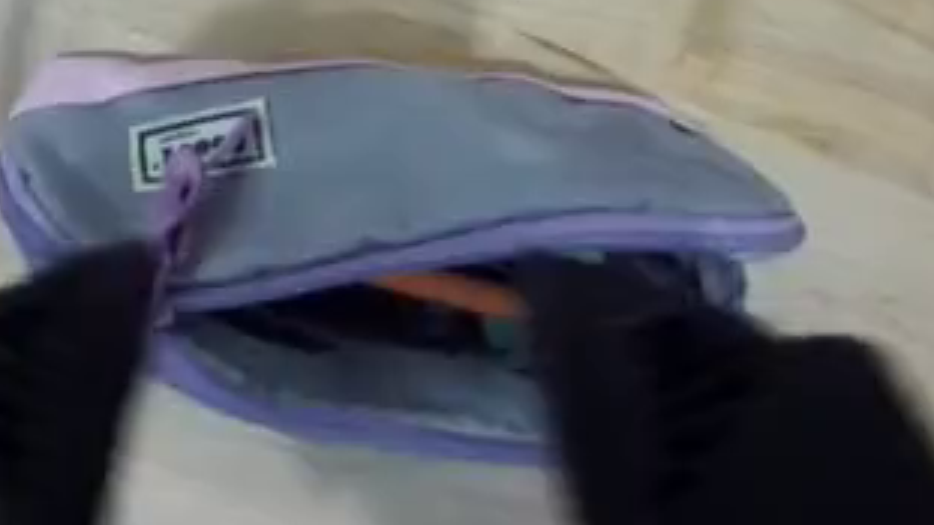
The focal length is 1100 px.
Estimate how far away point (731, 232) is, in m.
0.280
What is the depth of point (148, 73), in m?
0.324
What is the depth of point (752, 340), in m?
0.148
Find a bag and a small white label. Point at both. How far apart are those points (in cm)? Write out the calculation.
Bag: at (343, 187), depth ~ 28.4 cm
Small white label: at (196, 130), depth ~ 30.2 cm
Gap in the image plane ~ 4.3 cm
Depth gap = 30.2 - 28.4 = 1.8 cm
Straight-line distance = sqrt(gap in the image plane**2 + depth gap**2) = sqrt(4.3**2 + 1.8**2) = 4.7 cm
